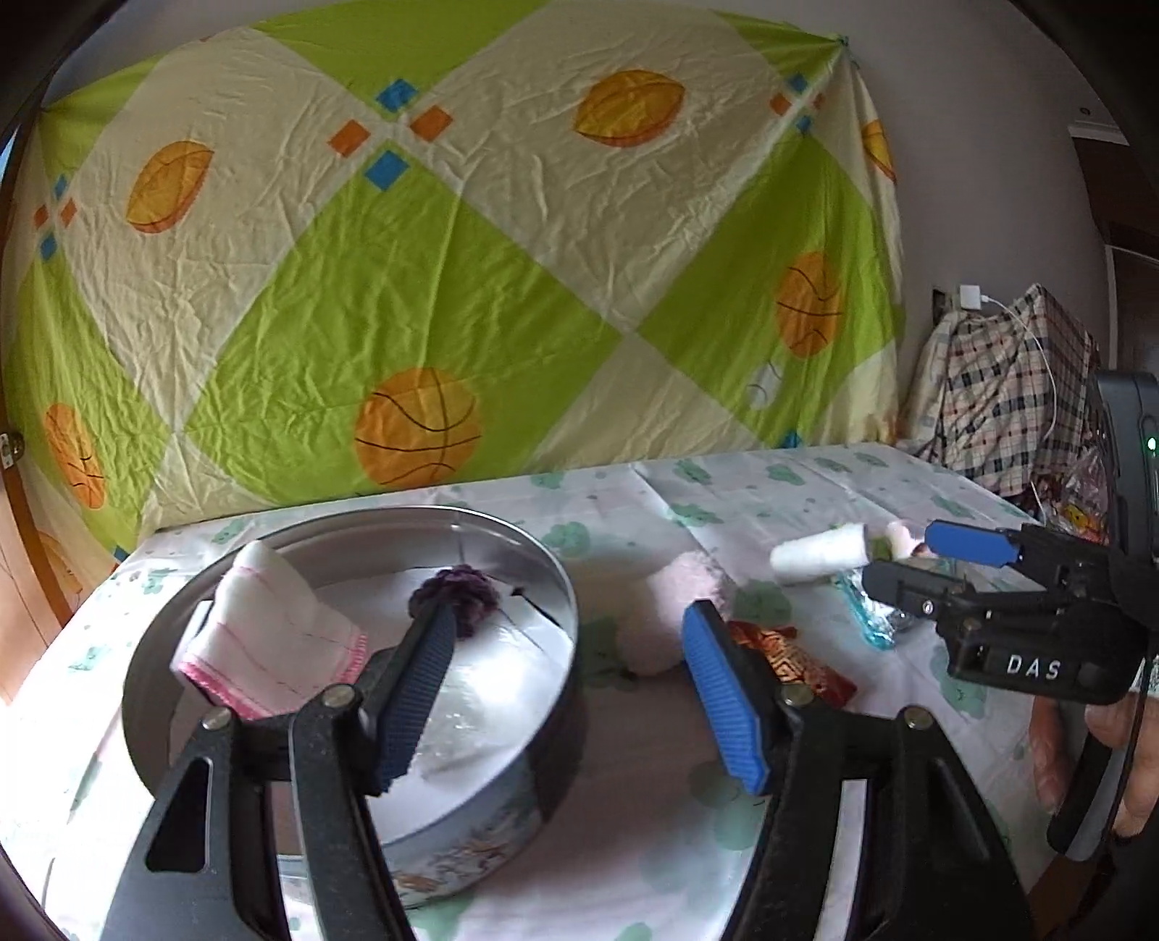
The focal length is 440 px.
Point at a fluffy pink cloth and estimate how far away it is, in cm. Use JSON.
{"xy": [650, 645], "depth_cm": 22.2}
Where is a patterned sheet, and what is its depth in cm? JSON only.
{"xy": [645, 850], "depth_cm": 14.0}
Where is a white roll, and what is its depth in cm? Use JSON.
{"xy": [826, 554], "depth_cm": 27.0}
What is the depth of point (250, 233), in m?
0.320
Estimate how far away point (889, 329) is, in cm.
52.1
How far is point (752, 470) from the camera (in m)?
0.527
